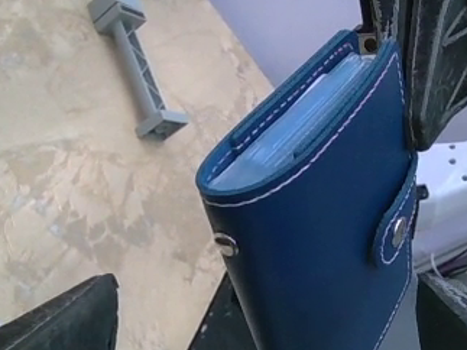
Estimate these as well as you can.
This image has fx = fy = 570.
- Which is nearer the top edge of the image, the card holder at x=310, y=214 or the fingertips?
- The card holder at x=310, y=214.
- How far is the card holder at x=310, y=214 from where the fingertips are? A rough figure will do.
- About 3 cm.
